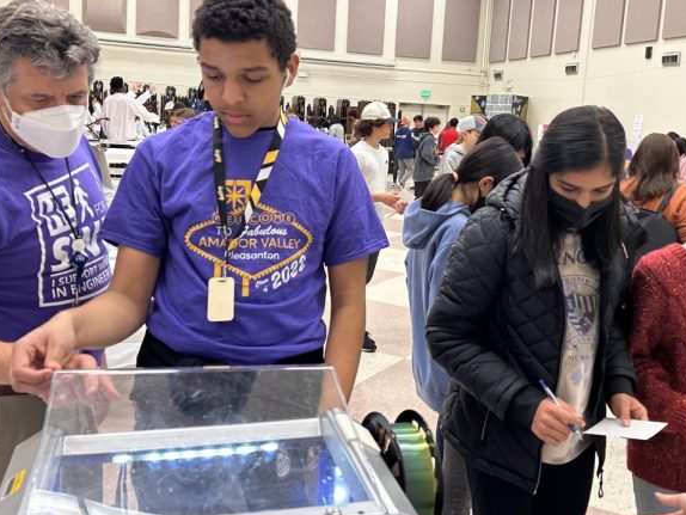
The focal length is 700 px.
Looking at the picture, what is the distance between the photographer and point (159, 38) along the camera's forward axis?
52.0 ft

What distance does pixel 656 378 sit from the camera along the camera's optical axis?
1614mm

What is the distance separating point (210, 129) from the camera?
50.4 inches

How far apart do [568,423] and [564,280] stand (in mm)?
319

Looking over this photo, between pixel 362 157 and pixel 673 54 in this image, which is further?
pixel 673 54

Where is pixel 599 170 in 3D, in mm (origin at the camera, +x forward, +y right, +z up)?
(1442, 540, 184)

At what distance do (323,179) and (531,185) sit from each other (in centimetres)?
52

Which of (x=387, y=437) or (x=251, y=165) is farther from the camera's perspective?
(x=251, y=165)

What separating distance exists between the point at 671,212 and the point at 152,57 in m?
14.7

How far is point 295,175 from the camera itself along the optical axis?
126 cm

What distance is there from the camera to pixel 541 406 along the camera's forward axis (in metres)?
1.45

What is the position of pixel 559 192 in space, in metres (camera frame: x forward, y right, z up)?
(1.50, 0.47, 0.14)

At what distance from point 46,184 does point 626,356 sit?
1.30 metres

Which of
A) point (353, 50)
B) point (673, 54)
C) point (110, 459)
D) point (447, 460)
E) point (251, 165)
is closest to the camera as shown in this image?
point (110, 459)

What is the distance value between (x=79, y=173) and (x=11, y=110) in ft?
0.67

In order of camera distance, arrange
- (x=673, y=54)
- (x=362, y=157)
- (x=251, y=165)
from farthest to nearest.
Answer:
1. (x=673, y=54)
2. (x=362, y=157)
3. (x=251, y=165)

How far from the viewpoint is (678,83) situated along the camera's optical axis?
35.5 feet

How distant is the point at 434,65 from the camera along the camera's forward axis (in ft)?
55.5

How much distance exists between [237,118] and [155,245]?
0.88 ft

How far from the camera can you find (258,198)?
1.24 meters

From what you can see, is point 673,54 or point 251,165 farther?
point 673,54

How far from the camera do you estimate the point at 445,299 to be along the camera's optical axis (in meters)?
1.57

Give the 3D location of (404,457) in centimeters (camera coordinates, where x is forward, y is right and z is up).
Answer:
(93, 8, -26)
